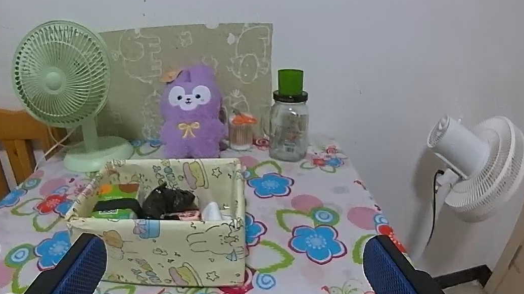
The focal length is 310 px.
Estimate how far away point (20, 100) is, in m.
0.529
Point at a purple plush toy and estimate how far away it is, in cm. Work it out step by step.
Location: (190, 114)
Edge pixels: (160, 111), (221, 110)
Size in pixels = sqrt((221 - 160)^2 + (111 - 110)^2) = 61 px
True size ≈ 13.3 cm
Distance = focal length * true size / size in pixels = 310 * 13.3 / 61 = 67.6 cm
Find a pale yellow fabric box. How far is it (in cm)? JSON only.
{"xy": [180, 257], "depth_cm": 31.4}
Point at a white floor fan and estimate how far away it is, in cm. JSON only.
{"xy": [478, 160], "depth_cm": 58.6}
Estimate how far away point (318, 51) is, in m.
0.707
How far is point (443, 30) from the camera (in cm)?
66.1
